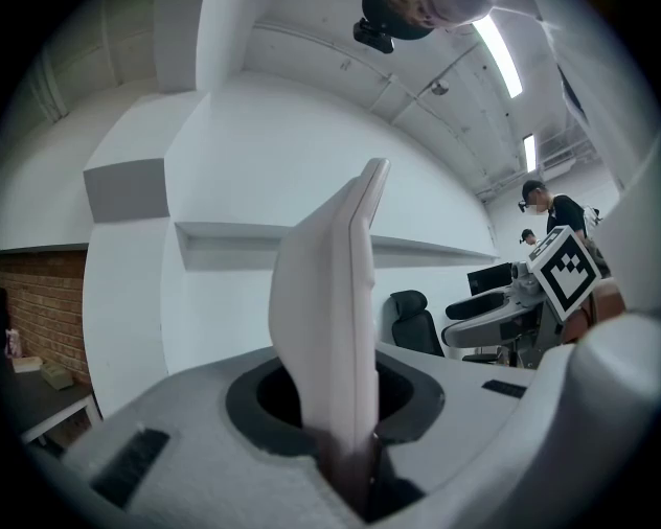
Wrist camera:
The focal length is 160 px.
(1) Estimate the distance between the camera and the spot at (446, 158).
Solution: 208 centimeters
(2) quick q: the spot at (211, 193) under 100 centimeters from the cam?
Solution: yep
(3) Which one is farther, camera-wise: the spot at (425, 225) or the spot at (261, 270)?
Solution: the spot at (425, 225)
(4) Is it the case that the spot at (199, 350) lies farther from the camera than the spot at (407, 239)?
Solution: nope
(5) From where this photo was taken, how far away is the spot at (221, 161)?
Solution: 54 centimeters
(6) The spot at (407, 239) is how far from the spot at (221, 161)?
Solution: 112 centimeters
